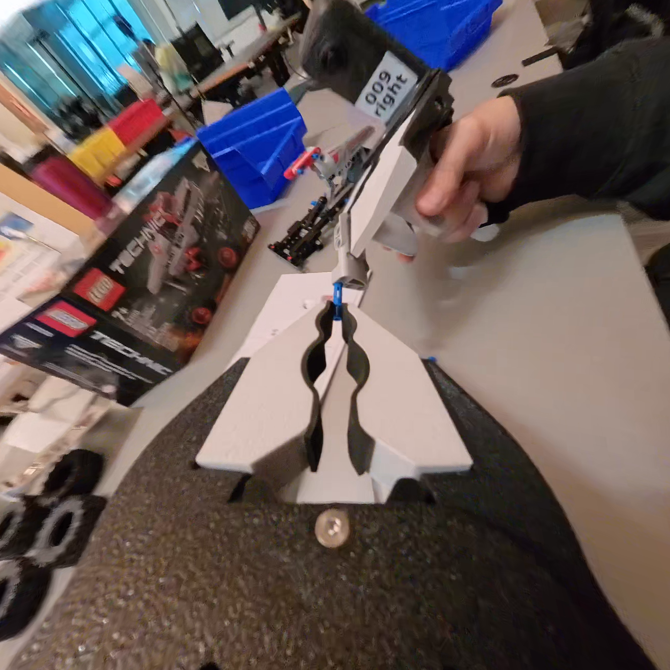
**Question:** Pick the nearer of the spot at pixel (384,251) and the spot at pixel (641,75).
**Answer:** the spot at pixel (641,75)

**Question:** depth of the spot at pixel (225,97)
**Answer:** 284.4 centimetres

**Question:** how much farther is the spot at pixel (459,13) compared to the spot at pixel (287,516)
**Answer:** 53.4 centimetres

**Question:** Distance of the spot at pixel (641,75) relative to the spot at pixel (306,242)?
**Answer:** 28.7 centimetres

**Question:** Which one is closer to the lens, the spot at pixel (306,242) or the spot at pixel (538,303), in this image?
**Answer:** the spot at pixel (538,303)

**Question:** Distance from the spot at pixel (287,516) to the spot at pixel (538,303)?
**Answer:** 23.5 centimetres

